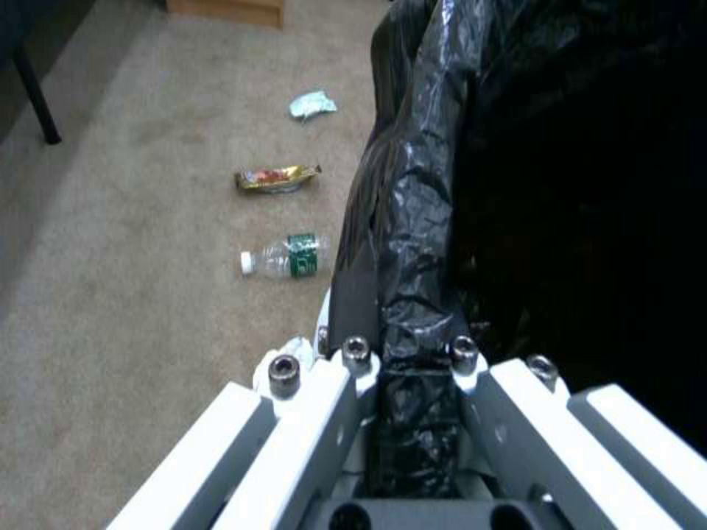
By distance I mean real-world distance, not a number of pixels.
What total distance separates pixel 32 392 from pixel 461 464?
0.676 metres

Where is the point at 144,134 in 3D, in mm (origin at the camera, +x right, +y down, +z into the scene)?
(-509, -235, 859)

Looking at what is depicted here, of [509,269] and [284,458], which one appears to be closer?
[284,458]

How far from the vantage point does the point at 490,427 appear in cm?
8.5

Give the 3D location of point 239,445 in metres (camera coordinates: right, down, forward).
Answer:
(-0.024, 0.029, 0.075)

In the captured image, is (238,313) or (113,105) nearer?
(238,313)

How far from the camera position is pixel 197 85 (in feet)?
3.300

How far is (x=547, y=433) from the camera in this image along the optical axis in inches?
2.70

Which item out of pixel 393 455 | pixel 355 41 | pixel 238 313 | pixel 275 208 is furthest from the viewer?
pixel 355 41

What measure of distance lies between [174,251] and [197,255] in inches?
1.76

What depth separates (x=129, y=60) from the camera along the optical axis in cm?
100.2

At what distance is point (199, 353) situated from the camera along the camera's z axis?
0.606 meters

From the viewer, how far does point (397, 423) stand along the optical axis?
0.298 feet

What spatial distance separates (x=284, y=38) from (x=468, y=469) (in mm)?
1346

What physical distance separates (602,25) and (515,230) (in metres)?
0.095

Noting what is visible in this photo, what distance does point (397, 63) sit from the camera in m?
0.183

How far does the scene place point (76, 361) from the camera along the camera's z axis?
1.839ft

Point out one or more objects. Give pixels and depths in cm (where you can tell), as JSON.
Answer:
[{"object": "gold snack wrapper", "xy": [276, 177], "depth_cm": 84.0}, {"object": "clear green-labelled bottle", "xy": [283, 257]}, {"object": "black bag", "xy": [420, 243], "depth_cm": 10.7}]
